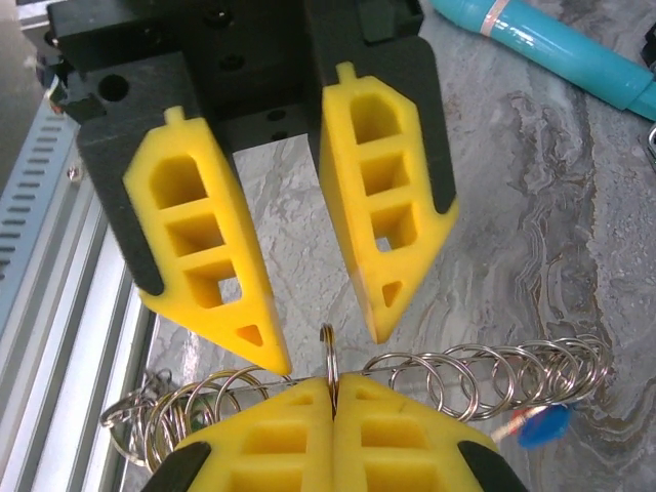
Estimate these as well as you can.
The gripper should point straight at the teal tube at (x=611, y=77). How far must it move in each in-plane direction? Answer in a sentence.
Move the gripper 22.9 cm right and 5.9 cm up.
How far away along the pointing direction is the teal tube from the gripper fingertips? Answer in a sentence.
The teal tube is 28.0 cm ahead.
